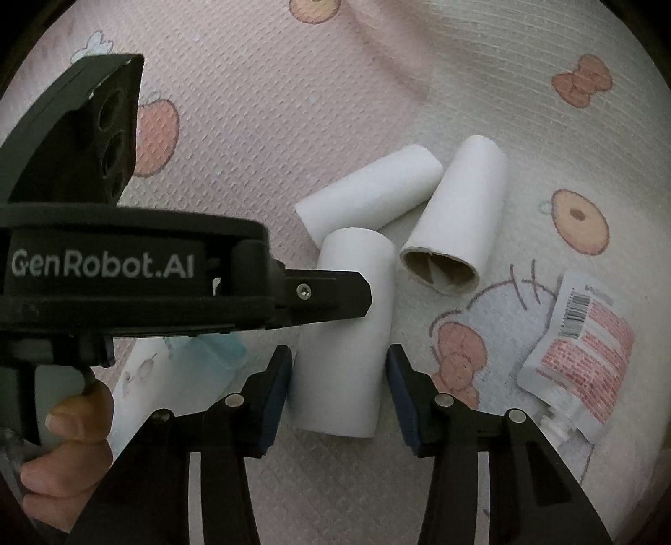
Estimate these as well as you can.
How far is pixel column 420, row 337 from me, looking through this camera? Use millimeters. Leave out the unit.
137

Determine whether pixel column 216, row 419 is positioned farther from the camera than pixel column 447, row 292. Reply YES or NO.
NO.

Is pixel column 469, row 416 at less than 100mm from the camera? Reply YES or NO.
YES.

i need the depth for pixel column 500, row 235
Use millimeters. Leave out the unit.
148

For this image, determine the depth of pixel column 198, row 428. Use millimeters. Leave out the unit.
64

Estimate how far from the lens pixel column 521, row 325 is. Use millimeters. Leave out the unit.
115

